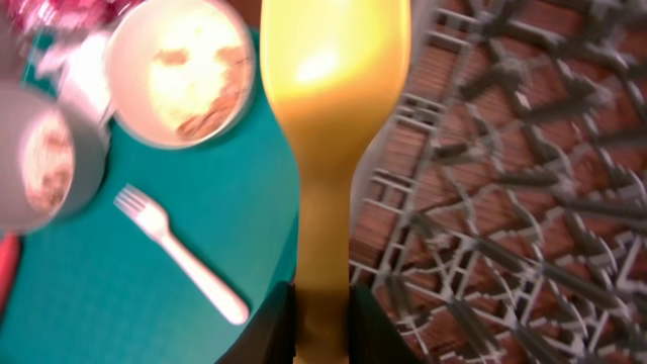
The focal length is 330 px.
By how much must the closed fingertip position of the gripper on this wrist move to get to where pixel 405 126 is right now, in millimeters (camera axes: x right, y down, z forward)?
(70, -79, 174)

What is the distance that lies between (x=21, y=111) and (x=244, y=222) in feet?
0.734

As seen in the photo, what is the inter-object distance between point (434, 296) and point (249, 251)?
16.2cm

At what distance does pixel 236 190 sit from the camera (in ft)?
0.963

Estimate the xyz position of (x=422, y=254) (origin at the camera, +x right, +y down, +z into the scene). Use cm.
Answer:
(8.3, 6.0, 26.7)

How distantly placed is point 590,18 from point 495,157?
122 mm

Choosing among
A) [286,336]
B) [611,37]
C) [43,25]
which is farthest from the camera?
[43,25]

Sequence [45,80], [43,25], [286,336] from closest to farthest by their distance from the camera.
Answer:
[286,336]
[43,25]
[45,80]

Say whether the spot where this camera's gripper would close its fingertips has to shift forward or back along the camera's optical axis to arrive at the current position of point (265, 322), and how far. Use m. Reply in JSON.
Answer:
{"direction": "back", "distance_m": 0.027}

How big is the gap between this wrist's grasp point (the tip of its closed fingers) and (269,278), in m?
0.208

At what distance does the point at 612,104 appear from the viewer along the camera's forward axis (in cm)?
24.9

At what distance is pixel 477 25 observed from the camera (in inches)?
9.99

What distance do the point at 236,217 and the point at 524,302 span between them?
0.247m

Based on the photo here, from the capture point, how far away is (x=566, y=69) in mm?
251

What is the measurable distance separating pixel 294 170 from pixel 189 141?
0.089 m

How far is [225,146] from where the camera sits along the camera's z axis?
0.294 meters

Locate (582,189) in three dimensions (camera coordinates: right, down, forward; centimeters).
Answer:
(20.5, 0.7, 25.3)

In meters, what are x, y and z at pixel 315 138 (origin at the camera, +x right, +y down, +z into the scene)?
(-0.001, -0.012, 0.091)

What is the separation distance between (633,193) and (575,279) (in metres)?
0.078

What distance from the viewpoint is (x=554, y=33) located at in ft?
0.814

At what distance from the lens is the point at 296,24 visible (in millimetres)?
93

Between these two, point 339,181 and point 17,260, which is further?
point 17,260

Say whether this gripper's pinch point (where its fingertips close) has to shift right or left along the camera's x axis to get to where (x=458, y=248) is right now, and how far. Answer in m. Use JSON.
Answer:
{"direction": "right", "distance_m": 0.111}

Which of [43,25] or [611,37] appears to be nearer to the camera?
[611,37]

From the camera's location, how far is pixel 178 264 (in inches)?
11.84

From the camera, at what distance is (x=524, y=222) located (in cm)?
25.8
